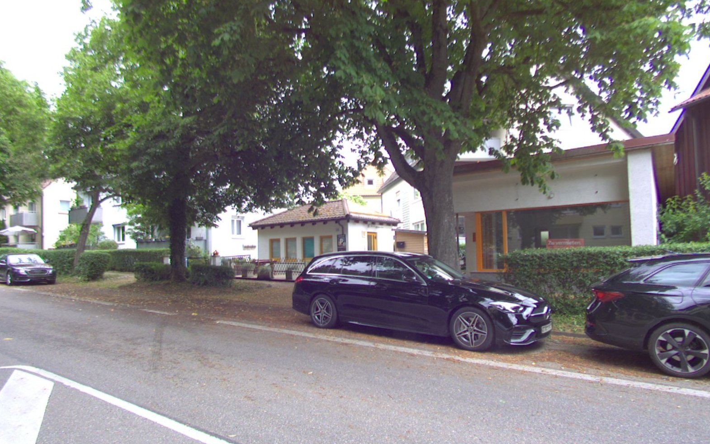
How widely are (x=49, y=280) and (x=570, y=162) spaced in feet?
68.7

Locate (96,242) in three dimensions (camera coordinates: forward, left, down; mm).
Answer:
(32510, 19402, 1466)

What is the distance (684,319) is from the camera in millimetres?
5528

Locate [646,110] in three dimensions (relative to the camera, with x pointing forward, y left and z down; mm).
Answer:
(7459, -4522, -1682)

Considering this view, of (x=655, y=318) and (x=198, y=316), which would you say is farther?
(x=198, y=316)

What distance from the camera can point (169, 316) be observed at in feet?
32.0

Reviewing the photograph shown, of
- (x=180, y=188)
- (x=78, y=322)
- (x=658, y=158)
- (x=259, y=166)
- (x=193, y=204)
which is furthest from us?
(x=193, y=204)

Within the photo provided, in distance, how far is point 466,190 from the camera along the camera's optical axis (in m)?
15.4

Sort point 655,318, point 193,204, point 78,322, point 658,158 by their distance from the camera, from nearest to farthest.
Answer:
1. point 655,318
2. point 78,322
3. point 658,158
4. point 193,204

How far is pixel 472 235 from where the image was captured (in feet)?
55.4

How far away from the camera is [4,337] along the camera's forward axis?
7.32 metres

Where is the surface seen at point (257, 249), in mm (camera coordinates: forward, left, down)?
(29530, 6468, 1752)

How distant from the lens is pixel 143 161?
37.8 ft

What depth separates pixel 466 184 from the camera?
15.4 m

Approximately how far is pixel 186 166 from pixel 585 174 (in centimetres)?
1214

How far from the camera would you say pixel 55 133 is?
1401 centimetres

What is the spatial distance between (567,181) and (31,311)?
48.9 feet

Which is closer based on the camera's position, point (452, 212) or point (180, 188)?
point (452, 212)

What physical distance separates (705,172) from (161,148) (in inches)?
625

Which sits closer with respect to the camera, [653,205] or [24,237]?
[653,205]

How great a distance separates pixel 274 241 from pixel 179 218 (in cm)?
790

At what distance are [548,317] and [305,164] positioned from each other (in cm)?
1146

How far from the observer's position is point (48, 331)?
25.8 feet
